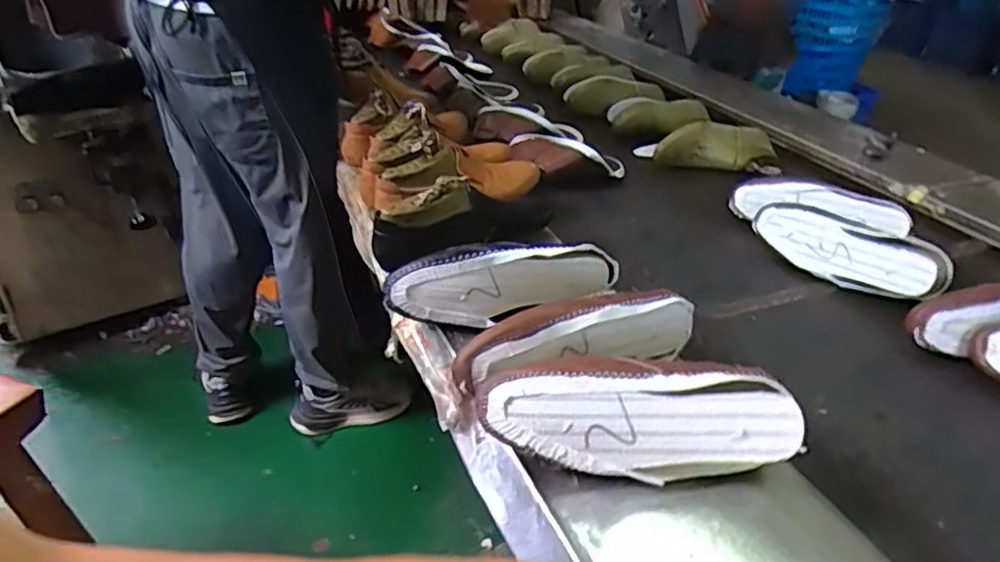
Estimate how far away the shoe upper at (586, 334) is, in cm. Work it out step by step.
Edge pixels: (453, 361), (694, 316)
True size ≈ 23.2 cm
Size in pixels = √((694 - 453)² + (361 - 316)²) = 245 px
Focal length ≈ 640 px
Distance from the camera = focal length · true size / size in pixels = 640 · 23.2 / 245 = 60.6 cm
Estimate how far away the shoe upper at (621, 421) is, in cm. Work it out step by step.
Edge pixels: (478, 413), (806, 429)
True size ≈ 27.2 cm
Size in pixels = √((806 - 478)² + (429 - 413)²) = 328 px
Distance from the camera = focal length · true size / size in pixels = 640 · 27.2 / 328 = 53.1 cm
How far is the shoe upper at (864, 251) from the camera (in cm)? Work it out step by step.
Edge pixels: (751, 225), (952, 282)
True size ≈ 29.7 cm
Size in pixels = √((952 - 751)² + (282 - 225)²) = 209 px
Distance from the camera = focal length · true size / size in pixels = 640 · 29.7 / 209 = 90.9 cm
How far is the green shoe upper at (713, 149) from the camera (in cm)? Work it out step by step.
Edge pixels: (639, 147), (775, 157)
True size ≈ 26.7 cm
Size in pixels = √((775 - 639)² + (157 - 147)²) = 136 px
Distance from the camera = focal length · true size / size in pixels = 640 · 26.7 / 136 = 125.6 cm
